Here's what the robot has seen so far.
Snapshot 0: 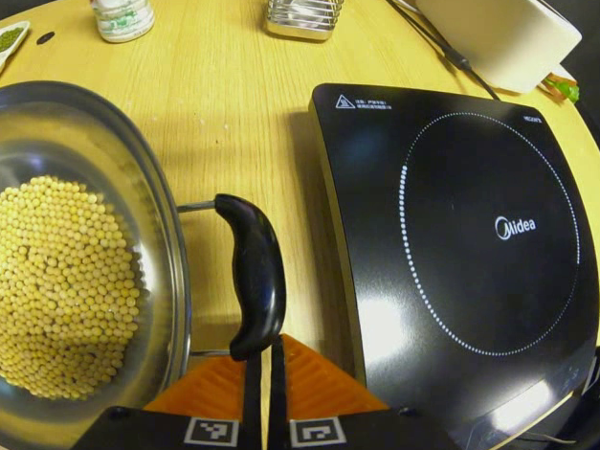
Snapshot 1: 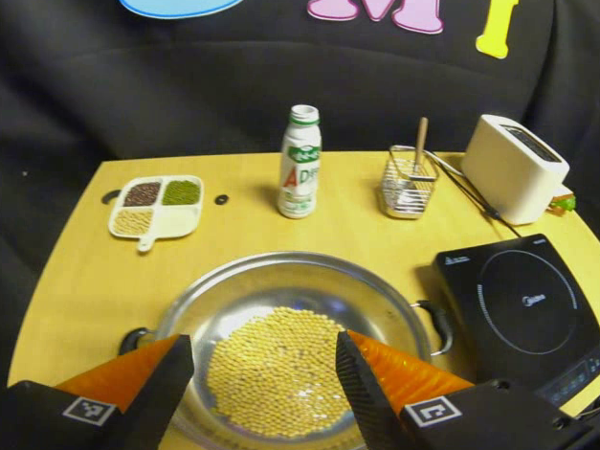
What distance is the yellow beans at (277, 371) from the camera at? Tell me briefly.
Around 12.5 in.
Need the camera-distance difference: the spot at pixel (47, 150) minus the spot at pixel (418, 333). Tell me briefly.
by 8.4 in
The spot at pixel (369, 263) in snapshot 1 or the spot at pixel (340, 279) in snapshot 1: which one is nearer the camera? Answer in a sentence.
The spot at pixel (340, 279) in snapshot 1 is closer to the camera.
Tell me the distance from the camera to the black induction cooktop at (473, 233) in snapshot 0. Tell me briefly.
6.7 in or so.
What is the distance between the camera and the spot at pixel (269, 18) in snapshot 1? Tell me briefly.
18.8 in or so.
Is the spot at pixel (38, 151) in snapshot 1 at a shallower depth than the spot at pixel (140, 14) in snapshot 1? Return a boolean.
False
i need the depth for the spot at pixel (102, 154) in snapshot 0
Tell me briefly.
Its depth is about 6.6 in.
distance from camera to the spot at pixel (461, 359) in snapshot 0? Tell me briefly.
Maybe 5.8 in.
